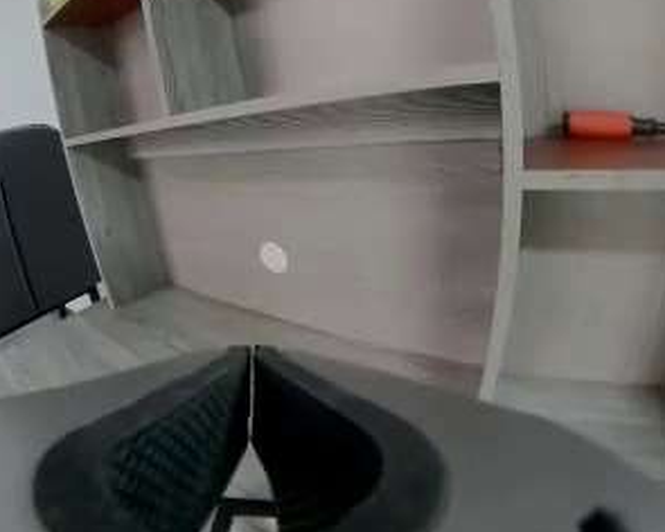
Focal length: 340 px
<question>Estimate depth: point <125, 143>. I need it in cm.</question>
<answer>52.5 cm.</answer>
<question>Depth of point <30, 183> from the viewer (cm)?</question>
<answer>47.5 cm.</answer>
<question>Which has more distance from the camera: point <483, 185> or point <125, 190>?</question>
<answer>Point <125, 190>.</answer>
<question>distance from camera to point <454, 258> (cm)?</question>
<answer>38.3 cm.</answer>
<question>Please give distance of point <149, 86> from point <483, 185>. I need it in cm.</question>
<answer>51.5 cm.</answer>
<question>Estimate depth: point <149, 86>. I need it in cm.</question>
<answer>45.4 cm.</answer>
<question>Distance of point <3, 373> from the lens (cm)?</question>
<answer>40.4 cm.</answer>
